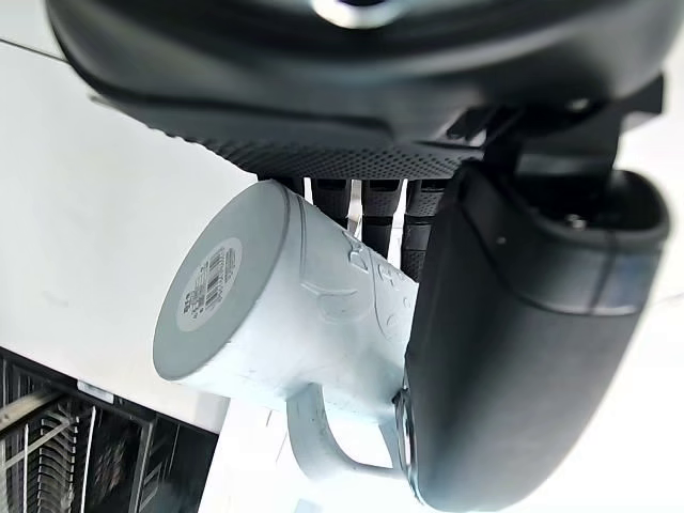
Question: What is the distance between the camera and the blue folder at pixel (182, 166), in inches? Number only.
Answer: Not in view

Question: Can you see the cup? Reply YES or NO.
Answer: YES

Question: What's the camera's distance to the spot at (358, 249), in inches? Number only.
Answer: 4

